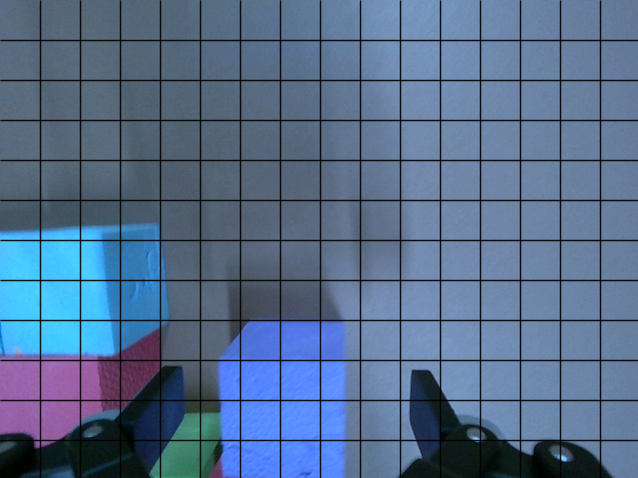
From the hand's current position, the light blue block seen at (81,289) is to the left.
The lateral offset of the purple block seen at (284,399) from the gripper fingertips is 0.7 centimeters left.
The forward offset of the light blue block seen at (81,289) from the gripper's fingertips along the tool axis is 2.0 centimeters.
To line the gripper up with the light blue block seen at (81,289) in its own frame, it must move 3.9 centimeters up.
